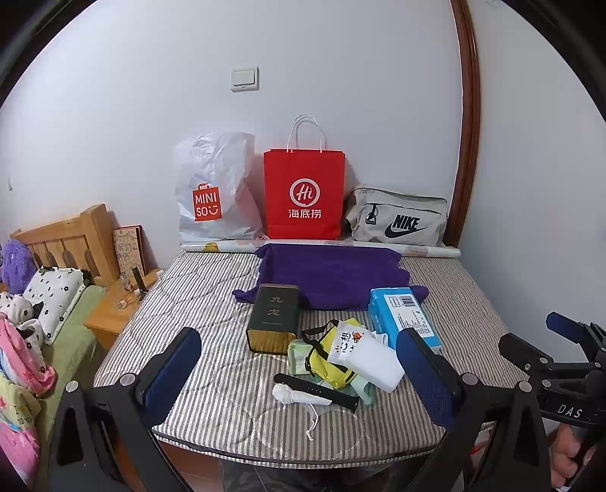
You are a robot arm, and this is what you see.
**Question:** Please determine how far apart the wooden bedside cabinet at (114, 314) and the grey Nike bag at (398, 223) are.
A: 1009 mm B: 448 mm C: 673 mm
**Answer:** A: 1009 mm

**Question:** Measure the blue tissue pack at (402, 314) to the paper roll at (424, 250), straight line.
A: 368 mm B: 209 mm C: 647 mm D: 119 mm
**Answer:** A: 368 mm

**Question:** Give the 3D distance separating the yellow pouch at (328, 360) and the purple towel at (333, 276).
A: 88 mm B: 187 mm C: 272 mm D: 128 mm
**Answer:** C: 272 mm

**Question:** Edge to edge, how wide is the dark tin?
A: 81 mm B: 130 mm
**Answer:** A: 81 mm

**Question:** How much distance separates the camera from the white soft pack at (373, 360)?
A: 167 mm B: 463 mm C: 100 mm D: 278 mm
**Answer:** D: 278 mm

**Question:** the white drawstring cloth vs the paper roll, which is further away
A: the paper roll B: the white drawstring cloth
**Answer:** A: the paper roll

